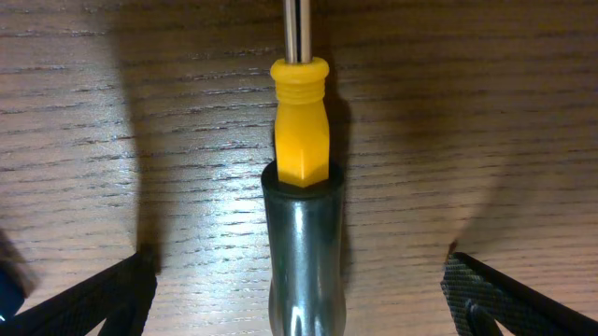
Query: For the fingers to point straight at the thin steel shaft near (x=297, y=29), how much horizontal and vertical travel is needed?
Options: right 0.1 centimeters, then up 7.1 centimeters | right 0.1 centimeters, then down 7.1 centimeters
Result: right 0.1 centimeters, then up 7.1 centimeters
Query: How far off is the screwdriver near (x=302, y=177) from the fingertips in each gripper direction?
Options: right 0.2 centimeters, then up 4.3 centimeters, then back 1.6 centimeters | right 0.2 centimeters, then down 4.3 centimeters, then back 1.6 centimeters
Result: right 0.2 centimeters, then up 4.3 centimeters, then back 1.6 centimeters
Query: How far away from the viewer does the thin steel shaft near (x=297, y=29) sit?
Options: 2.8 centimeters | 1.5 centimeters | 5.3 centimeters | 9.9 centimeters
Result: 5.3 centimeters
